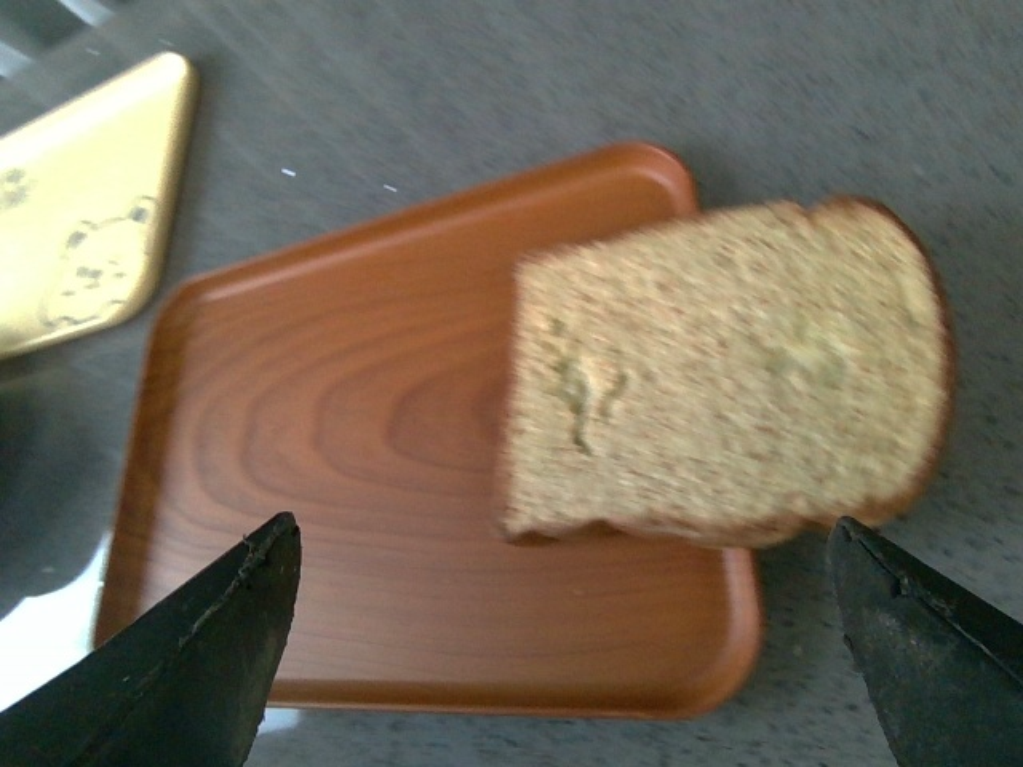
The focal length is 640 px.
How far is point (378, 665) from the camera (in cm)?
25.6
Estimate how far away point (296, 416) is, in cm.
31.5
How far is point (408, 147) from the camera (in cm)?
35.1
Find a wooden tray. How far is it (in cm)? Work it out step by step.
Position in the image: (325, 382)
Opposite edges: (365, 226), (442, 709)
Size in the image = √((442 − 365)² + (709 − 226)²) = 489 px
True size ≈ 23.0 cm
Depth = focal length × true size ÷ size in the image = 640 × 23.0 ÷ 489 = 30.1 cm
